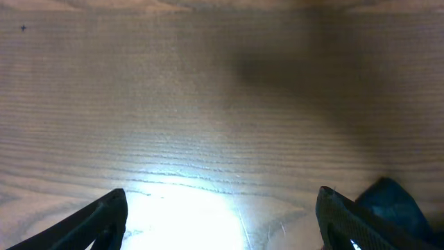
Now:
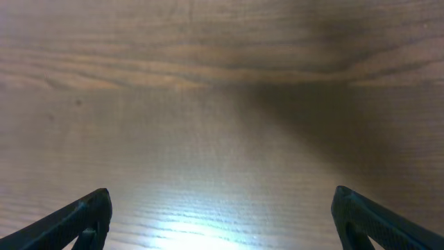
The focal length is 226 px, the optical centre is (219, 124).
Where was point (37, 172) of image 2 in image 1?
out of view
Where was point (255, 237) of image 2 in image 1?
[238, 175]
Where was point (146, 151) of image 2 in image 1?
[114, 87]
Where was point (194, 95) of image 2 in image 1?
[170, 20]
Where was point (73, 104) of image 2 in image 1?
[15, 29]
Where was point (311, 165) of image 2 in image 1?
[300, 100]
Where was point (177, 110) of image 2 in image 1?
[149, 38]
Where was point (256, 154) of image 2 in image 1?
[241, 89]
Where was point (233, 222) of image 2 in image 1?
[215, 162]
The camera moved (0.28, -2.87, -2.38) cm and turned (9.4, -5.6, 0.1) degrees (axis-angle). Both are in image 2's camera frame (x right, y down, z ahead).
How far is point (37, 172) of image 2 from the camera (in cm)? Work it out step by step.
Match in image 1: out of view, so can't triangulate
Estimated depth ≈ 25.7 cm
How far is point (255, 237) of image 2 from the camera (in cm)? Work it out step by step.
Match in image 1: (238, 175)
Lens distortion: small
Without the rotation = (238, 175) rotated by (-9.4, 5.6, -0.1) degrees = (262, 217)
Shift in y = 217 - 237 = -20 px
Pixels from centre = 217 - 124 = 93 px
Depth = (focal length * move down - pixels from centre * move ahead) / shift = (226 * (-2.87) - 93 * (-2.38)) / (-20) = (-648.62 - (-221.34)) / (-20) = -427.28 / (-20) = 21.4 cm
